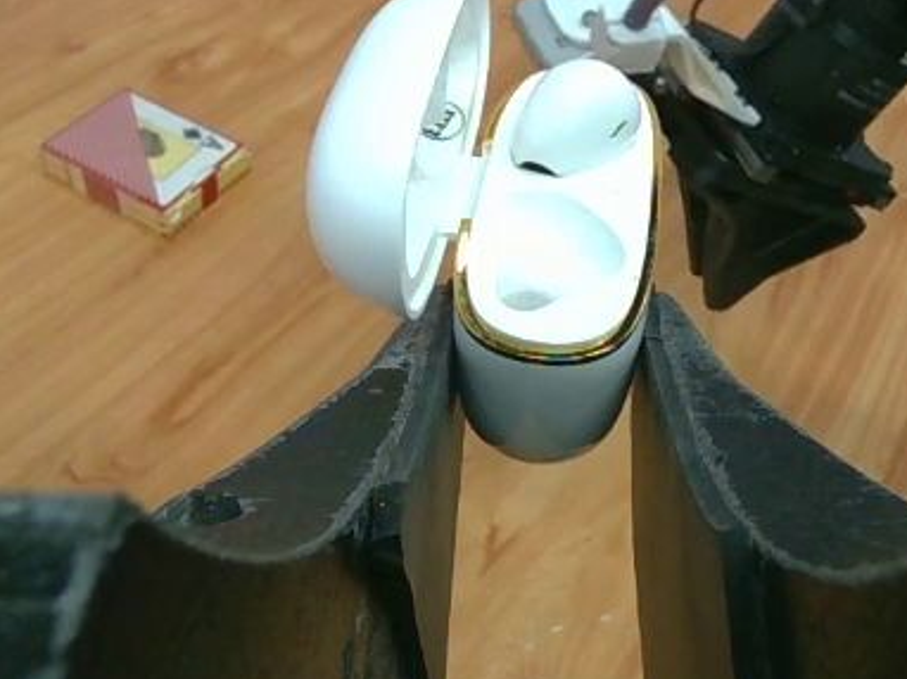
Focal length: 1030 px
Q: Jaw opening for the earbud? In metres, please.
A: Best guess: 0.014 m.
Q: Say which is nearer to the lens: the earbud or the white charging case.
A: The white charging case, by the look of it.
